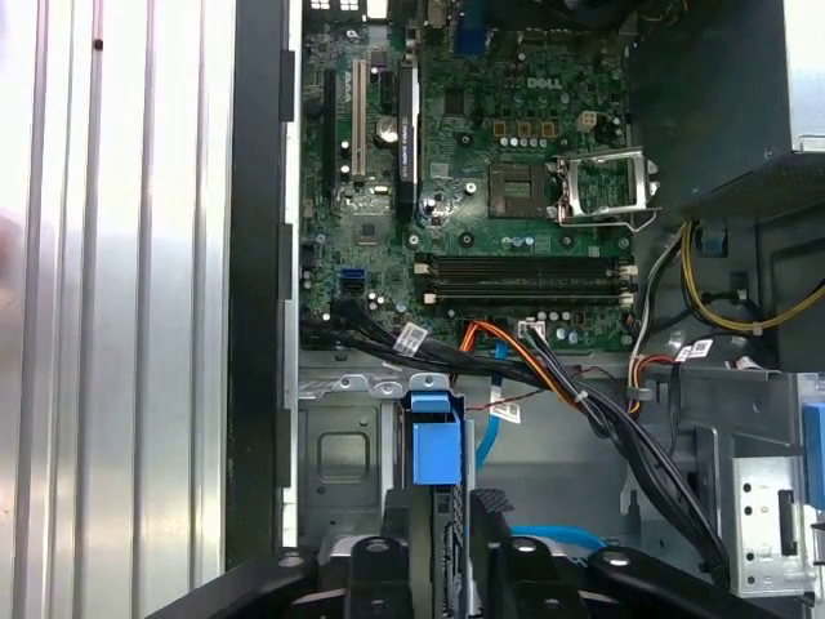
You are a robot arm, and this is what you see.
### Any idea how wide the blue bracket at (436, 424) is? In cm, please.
My estimate is 2.1 centimeters.

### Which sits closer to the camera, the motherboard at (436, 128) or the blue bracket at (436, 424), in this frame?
Looks like the blue bracket.

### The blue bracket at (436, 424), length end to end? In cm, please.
Roughly 4.0 centimeters at its longest.

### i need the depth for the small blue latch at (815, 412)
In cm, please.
22.3 centimeters.

